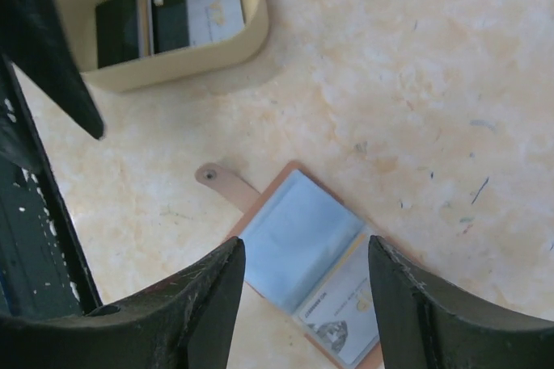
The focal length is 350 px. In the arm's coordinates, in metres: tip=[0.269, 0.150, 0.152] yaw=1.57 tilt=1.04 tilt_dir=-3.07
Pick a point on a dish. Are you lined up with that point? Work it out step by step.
Dish: at (215, 52)
Where the gripper would land if lowered straight down: (328, 249)
Offset right in the image ~ -0.094 m
Offset up in the image ~ 0.162 m
Image right, in the arm's axes = (cos(yaw), sin(yaw)) = (cos(1.57), sin(1.57)) = (0.001, 1.000)
Image up, in the arm's axes = (-sin(yaw), cos(yaw)) = (-1.000, 0.001)
Move = offset right * image right + offset up * image up = -0.094 * (0.001, 1.000) + 0.162 * (-1.000, 0.001) = (-0.162, -0.094) m
Target = tip + move = (0.269, 0.150) + (-0.162, -0.094) = (0.107, 0.056) m
Distance to move = sqrt((-0.162)**2 + (-0.094)**2) = 0.187 m
Lined up (within 0.02 m)? 0.187 >= 0.02, so no
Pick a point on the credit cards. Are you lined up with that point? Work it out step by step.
Credit cards: at (215, 20)
Where the gripper would land if lowered straight down: (328, 249)
Offset right in the image ~ -0.104 m
Offset up in the image ~ 0.207 m
Image right, in the arm's axes = (cos(yaw), sin(yaw)) = (cos(1.57), sin(1.57)) = (0.001, 1.000)
Image up, in the arm's axes = (-sin(yaw), cos(yaw)) = (-1.000, 0.001)
Move = offset right * image right + offset up * image up = -0.104 * (0.001, 1.000) + 0.207 * (-1.000, 0.001) = (-0.207, -0.104) m
Target = tip + move = (0.269, 0.150) + (-0.207, -0.104) = (0.062, 0.046) m
Distance to move = sqrt((-0.207)**2 + (-0.104)**2) = 0.232 m
Lined up (within 0.02 m)? 0.232 >= 0.02, so no
